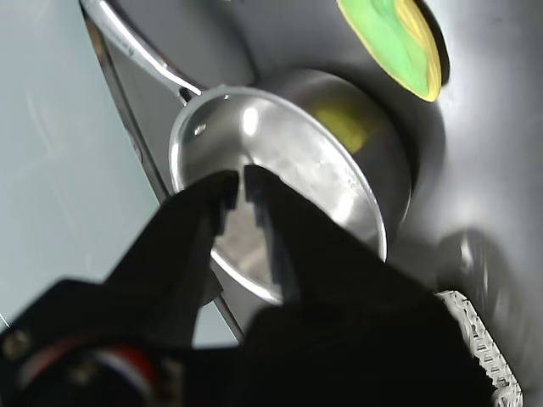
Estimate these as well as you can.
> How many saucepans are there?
There is one saucepan.
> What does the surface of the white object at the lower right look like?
It has a bumpy, textured pattern.
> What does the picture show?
A black gripper reaches toward a shiny metal saucepan tilted on a grey metal surface, with a green and yellow item and a white textured object nearby.
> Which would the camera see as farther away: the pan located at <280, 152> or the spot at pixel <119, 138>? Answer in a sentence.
Out of the pan located at <280, 152> and the spot at pixel <119, 138>, the one further from the camera is the spot at pixel <119, 138>.
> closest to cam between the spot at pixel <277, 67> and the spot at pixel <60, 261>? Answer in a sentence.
In this photo, of the spot at pixel <277, 67> and the spot at pixel <60, 261>, the one closer to the camera is the spot at pixel <277, 67>.
